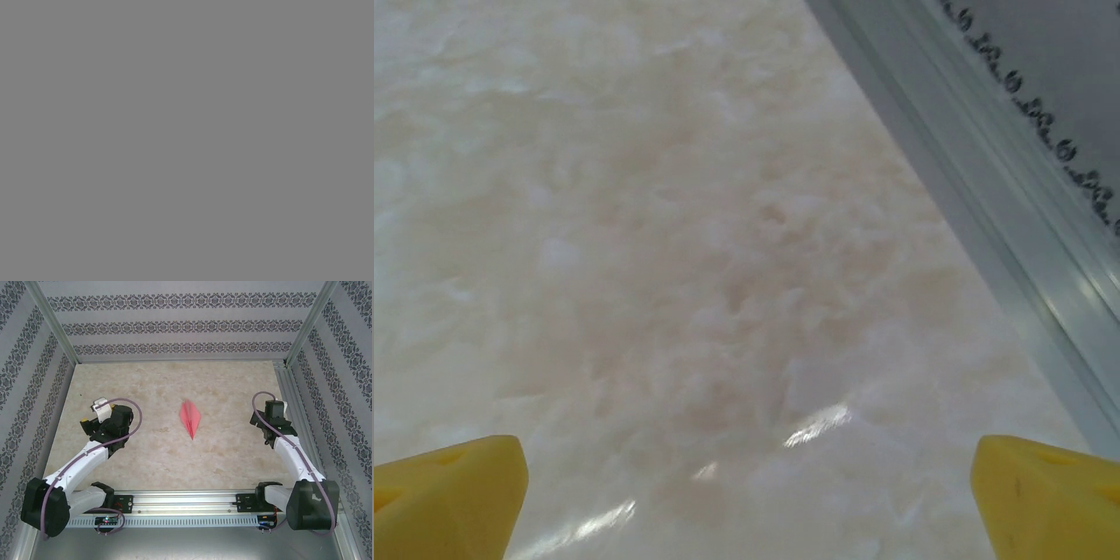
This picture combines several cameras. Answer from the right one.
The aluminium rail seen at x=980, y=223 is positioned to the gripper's right.
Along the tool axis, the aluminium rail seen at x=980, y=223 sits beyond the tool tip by 7.1 inches.
